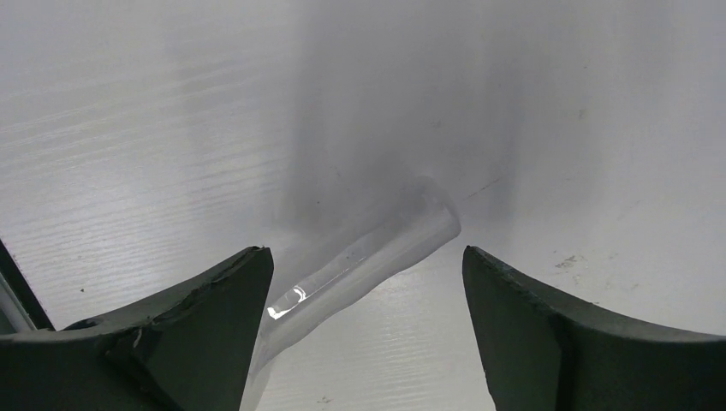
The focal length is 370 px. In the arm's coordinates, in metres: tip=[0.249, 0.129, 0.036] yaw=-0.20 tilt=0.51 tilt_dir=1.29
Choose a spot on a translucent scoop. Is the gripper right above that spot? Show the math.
Translucent scoop: at (407, 224)
Going straight down, the gripper lands at: (363, 232)
Gap right in the picture ≈ 0.021 m
Gap up in the picture ≈ 0.004 m
Picture right, in the arm's axes = (cos(yaw), sin(yaw)) = (cos(-0.20), sin(-0.20)) = (0.980, -0.199)
Picture up, in the arm's axes = (-sin(yaw), cos(yaw)) = (0.199, 0.980)
Move = gap right · picture right + gap up · picture up = 0.021 · (0.980, -0.199) + 0.004 · (0.199, 0.980) = (0.021, 0.000) m
New position = tip + move = (0.249, 0.129) + (0.021, 0.000) = (0.270, 0.129) m
Length of the move = √(0.021² + 0.000²) = 0.021 m
Lined up (within 0.02 m)? 0.021 ≥ 0.02, so no
